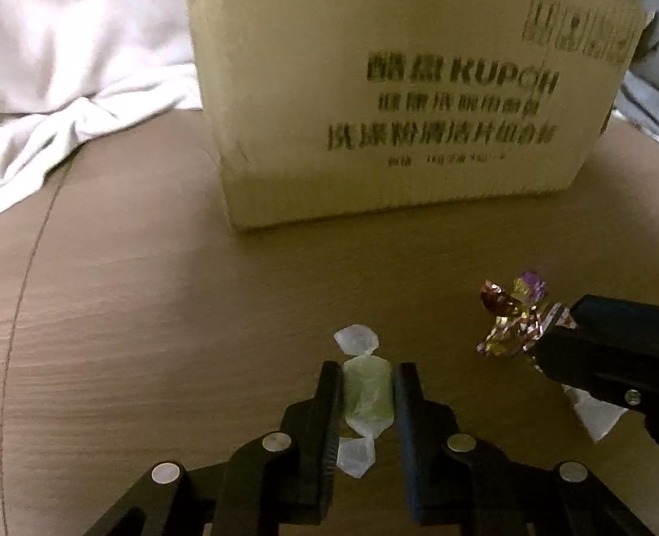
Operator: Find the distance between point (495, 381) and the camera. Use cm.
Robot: 14.7
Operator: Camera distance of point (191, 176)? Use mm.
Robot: 229
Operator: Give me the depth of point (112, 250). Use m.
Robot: 0.192
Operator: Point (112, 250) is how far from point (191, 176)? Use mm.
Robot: 72
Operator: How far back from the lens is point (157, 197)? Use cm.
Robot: 21.7
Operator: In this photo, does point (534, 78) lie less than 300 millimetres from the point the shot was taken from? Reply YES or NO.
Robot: YES
